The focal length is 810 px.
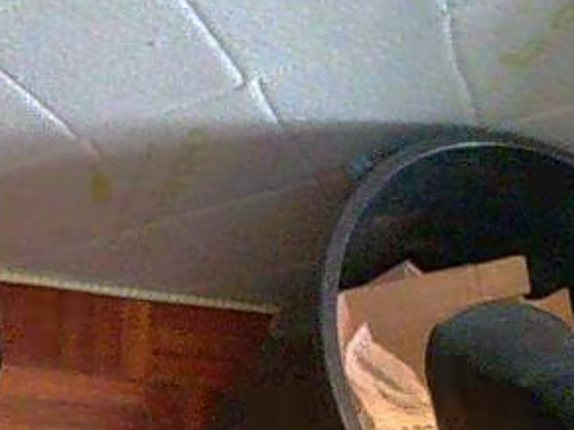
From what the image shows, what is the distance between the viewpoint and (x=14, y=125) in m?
0.459

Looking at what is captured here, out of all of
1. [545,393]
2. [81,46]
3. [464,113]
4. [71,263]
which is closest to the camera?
[545,393]

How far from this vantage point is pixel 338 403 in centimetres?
37.3

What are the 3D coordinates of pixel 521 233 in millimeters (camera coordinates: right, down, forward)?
(151, 14, 560)

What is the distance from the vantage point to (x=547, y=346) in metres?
0.092

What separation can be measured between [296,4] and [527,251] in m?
0.257

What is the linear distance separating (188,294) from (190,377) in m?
0.069

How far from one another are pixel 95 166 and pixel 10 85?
0.087 m

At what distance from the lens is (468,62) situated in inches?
17.83

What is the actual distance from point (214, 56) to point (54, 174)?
0.477 ft

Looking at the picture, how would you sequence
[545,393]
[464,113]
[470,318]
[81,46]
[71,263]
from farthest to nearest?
[71,263] → [464,113] → [81,46] → [470,318] → [545,393]

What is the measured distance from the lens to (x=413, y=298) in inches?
21.14

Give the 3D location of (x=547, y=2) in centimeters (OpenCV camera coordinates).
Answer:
(12.2, -10.1, 42.2)

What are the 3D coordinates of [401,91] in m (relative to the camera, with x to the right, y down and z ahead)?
(0.061, -0.067, 0.467)

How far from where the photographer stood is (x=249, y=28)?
414 millimetres

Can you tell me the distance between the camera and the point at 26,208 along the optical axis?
0.539m

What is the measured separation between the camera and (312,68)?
444 millimetres

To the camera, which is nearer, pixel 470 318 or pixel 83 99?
pixel 470 318

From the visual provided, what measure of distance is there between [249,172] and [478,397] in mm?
428

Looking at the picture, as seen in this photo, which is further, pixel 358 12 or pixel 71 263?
pixel 71 263

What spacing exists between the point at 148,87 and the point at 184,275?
22.6 centimetres

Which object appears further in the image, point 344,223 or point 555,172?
point 555,172

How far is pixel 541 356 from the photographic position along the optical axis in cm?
9.0
